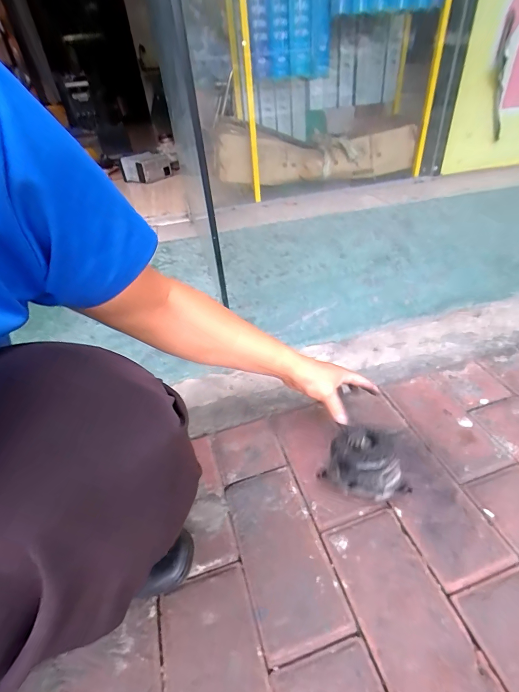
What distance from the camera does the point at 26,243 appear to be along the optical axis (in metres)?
0.198

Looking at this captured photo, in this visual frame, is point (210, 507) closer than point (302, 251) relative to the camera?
Yes

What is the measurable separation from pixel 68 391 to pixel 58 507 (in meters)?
0.058

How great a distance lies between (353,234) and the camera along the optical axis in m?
1.091

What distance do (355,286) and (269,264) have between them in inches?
9.72

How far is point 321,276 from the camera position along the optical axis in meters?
0.949

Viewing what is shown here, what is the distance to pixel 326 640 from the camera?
398 mm

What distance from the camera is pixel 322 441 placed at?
0.611m

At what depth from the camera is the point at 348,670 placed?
1.236 feet

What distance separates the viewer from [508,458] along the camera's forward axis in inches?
22.57

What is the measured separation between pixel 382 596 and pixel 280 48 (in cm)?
128.1

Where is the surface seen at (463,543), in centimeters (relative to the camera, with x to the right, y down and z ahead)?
(28.1, 27.2, 46.9)

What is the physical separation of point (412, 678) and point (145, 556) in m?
0.397

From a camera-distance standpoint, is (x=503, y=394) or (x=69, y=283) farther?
(x=503, y=394)

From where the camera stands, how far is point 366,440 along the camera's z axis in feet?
1.607

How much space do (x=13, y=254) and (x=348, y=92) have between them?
1.514 m

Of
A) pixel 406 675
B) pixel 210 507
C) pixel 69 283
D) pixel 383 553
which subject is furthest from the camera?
pixel 210 507

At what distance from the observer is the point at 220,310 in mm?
459

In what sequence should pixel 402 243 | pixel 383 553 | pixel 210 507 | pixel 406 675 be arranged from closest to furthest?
1. pixel 406 675
2. pixel 383 553
3. pixel 210 507
4. pixel 402 243

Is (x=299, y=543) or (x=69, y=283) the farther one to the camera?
(x=299, y=543)

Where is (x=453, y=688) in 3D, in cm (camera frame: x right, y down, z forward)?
(20.6, 36.3, 36.1)

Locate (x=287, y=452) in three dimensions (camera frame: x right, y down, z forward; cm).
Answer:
(5.0, 18.8, 60.0)

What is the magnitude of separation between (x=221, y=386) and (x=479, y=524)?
0.496m
